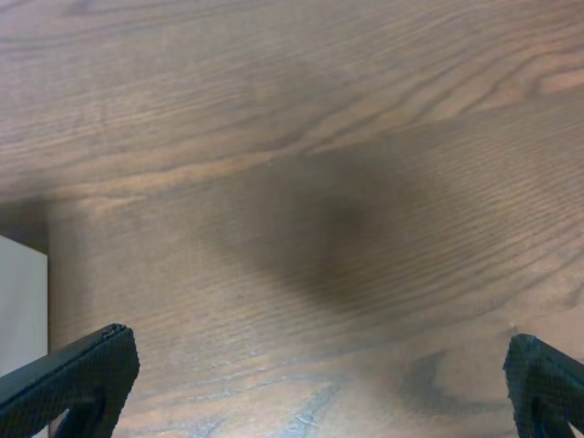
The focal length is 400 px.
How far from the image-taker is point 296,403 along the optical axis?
0.264 m

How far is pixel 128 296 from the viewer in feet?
0.994

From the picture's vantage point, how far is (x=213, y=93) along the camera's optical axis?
372mm

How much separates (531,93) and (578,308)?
19.5 centimetres

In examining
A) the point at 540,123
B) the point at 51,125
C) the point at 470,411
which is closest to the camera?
the point at 470,411

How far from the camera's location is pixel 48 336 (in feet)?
0.972

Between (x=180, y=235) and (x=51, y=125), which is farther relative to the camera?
(x=51, y=125)

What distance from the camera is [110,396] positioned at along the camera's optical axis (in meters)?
0.090

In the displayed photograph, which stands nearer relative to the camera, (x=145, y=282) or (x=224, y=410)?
(x=224, y=410)

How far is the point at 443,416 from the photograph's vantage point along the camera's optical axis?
253 mm

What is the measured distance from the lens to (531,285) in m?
0.280

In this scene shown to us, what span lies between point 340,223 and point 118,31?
30.7 centimetres

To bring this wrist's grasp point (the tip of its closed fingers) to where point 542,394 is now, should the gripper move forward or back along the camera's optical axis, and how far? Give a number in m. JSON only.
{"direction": "back", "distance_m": 0.018}

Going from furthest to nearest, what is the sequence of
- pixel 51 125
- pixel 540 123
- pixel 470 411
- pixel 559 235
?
pixel 51 125 → pixel 540 123 → pixel 559 235 → pixel 470 411

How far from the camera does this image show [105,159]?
1.154 ft

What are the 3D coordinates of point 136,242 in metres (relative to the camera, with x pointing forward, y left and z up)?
(0.319, 0.121, -0.019)

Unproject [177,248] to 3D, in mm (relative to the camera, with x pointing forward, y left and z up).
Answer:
(314, 89, -23)

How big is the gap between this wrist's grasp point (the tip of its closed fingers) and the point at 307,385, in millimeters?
190

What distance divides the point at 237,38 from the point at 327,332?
29.7cm

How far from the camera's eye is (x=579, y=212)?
0.976ft

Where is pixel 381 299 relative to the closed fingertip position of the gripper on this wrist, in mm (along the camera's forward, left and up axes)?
(191, -60, -25)

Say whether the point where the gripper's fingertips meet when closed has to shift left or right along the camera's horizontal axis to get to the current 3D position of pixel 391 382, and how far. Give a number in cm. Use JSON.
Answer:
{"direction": "right", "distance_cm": 6.2}

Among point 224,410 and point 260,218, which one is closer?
point 224,410

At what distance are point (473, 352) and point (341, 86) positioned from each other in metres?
0.249

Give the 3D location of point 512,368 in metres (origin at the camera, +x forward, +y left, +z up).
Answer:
(0.089, -0.052, -0.035)

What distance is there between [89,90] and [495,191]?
378 mm

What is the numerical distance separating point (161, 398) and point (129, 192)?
164 mm
